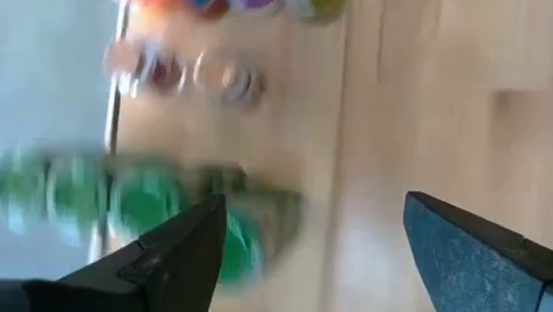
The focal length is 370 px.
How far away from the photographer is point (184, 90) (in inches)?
12.18

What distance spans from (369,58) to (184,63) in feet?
0.514

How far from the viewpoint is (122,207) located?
0.201 m

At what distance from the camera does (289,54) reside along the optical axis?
28.6 centimetres

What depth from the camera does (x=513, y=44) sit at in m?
0.283

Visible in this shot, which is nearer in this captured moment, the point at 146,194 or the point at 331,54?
the point at 146,194

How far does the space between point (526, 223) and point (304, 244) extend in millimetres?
171

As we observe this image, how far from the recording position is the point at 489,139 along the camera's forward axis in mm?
288

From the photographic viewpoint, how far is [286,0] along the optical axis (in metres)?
0.241

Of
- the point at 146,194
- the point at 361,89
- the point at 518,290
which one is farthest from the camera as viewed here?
the point at 361,89

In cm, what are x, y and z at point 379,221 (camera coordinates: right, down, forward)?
(8.7, 5.5, 31.1)

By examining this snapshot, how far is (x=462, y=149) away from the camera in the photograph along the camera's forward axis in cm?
29.3

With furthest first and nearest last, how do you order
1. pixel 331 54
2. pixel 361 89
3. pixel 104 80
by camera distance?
pixel 104 80
pixel 361 89
pixel 331 54

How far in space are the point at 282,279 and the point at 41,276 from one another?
1.474 meters

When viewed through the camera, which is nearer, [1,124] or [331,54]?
[331,54]

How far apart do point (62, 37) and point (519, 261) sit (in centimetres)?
161.6

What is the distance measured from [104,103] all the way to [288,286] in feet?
4.053

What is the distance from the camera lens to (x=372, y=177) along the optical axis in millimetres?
313

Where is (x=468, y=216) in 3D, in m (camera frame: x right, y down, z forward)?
(0.045, 0.014, 0.086)

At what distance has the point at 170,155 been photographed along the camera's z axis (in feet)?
1.027

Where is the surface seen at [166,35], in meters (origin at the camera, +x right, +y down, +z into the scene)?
(-0.094, -0.103, 0.313)

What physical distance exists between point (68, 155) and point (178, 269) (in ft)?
0.623

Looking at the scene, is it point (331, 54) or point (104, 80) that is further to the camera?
point (104, 80)
